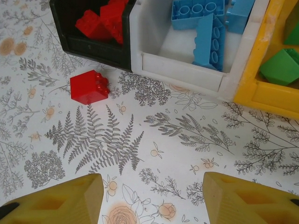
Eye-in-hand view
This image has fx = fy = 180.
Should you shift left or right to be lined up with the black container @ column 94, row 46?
Confirmed: left.

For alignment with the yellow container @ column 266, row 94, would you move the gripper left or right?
From what I can see, right.

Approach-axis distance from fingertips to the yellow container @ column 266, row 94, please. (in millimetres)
About 85 millimetres along the axis.

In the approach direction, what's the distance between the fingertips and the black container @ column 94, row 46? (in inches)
About 7.2 inches, forward only.

